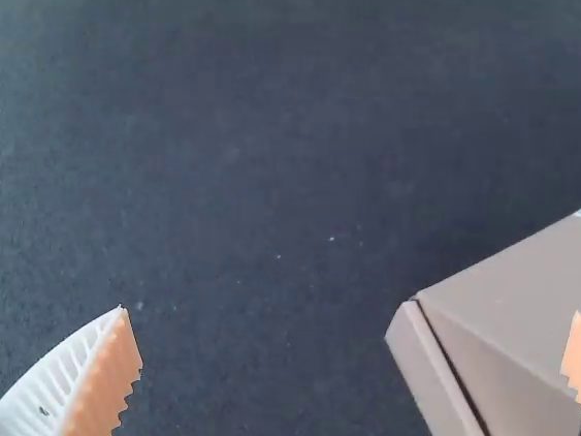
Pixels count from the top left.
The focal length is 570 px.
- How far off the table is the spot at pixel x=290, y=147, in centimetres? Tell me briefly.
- The spot at pixel x=290, y=147 is 0.0 centimeters above the table.
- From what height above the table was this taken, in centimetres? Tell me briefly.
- The lens's height over the table is 33.4 centimeters.
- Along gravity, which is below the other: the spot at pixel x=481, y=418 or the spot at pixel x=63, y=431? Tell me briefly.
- The one that's lower is the spot at pixel x=481, y=418.
